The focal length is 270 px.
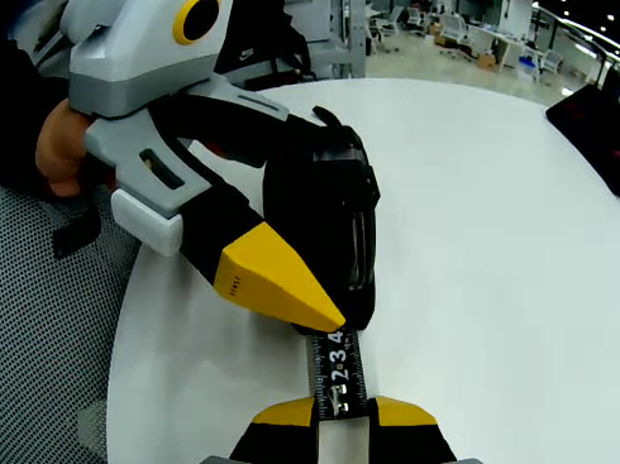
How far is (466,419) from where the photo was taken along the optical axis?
9.5 centimetres

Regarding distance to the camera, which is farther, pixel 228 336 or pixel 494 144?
pixel 494 144

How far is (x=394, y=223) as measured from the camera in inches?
7.16

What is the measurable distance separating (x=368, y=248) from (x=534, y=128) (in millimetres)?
383

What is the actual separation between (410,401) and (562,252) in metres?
0.176

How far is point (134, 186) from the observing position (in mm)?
90

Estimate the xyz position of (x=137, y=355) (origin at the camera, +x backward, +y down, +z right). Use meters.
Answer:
(-0.143, 0.079, -0.123)

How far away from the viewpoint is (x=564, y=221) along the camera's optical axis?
16.4 cm

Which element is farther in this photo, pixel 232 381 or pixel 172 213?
pixel 232 381

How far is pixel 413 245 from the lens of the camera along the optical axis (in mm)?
168

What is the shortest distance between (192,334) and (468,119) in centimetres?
36.9

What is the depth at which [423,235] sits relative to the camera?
172 mm

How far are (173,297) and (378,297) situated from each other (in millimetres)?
139

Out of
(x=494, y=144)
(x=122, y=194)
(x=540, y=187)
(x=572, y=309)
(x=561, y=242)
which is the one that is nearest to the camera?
(x=122, y=194)

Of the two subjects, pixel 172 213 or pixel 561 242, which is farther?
pixel 561 242

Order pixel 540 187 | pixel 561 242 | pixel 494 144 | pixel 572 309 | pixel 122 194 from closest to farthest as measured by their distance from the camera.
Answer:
pixel 122 194, pixel 572 309, pixel 561 242, pixel 540 187, pixel 494 144

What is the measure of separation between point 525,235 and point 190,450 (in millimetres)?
275

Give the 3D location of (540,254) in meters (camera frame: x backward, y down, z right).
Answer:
(-0.148, 0.011, 0.174)

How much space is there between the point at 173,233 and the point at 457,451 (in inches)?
6.50

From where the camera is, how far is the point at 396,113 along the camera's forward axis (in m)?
0.291

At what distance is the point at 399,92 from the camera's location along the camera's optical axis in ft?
1.103

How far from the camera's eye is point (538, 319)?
119 millimetres

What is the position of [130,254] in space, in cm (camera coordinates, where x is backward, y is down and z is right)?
(-21.8, 1.6, -17.4)
